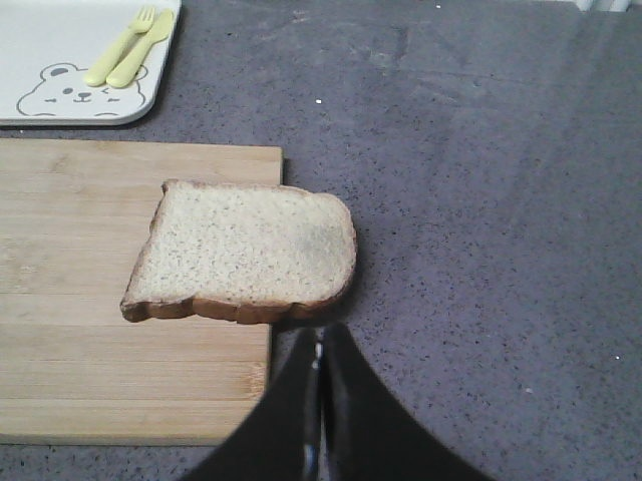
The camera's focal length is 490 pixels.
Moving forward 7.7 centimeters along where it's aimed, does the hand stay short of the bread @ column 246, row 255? Yep.
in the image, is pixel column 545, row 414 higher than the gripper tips Nope.
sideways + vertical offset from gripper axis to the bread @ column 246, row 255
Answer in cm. Left by 5.0 centimeters, then down by 5.5 centimeters.
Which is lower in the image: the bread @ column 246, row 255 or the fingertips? The fingertips.
